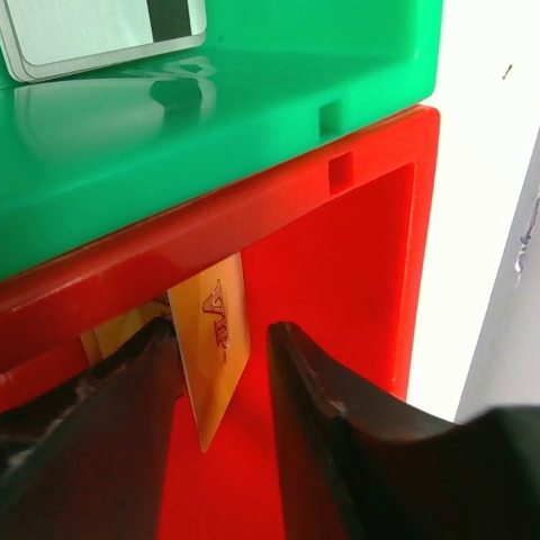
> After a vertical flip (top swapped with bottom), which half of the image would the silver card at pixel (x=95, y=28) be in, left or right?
Left
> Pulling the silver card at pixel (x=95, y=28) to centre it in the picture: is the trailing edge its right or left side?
Left
